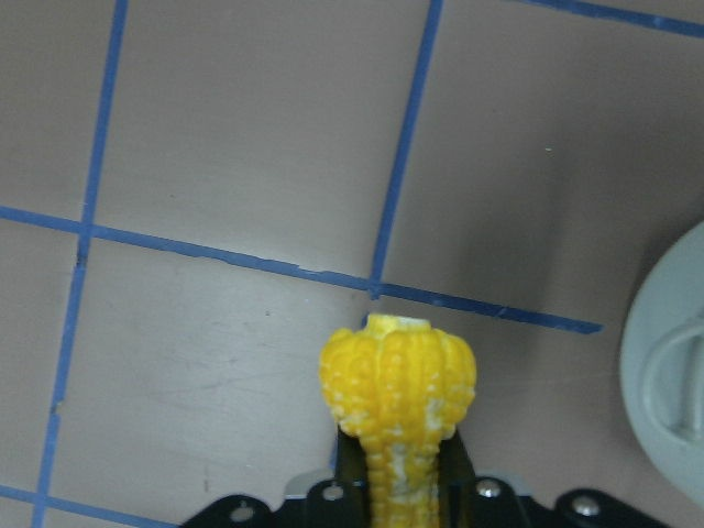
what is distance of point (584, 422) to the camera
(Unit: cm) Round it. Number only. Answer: 41
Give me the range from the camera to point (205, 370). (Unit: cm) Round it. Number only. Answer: 42
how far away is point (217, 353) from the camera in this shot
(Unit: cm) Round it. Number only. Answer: 42
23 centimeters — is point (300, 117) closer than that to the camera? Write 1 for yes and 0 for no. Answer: 0
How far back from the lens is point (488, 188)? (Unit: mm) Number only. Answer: 399
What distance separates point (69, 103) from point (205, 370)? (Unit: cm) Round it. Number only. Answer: 24
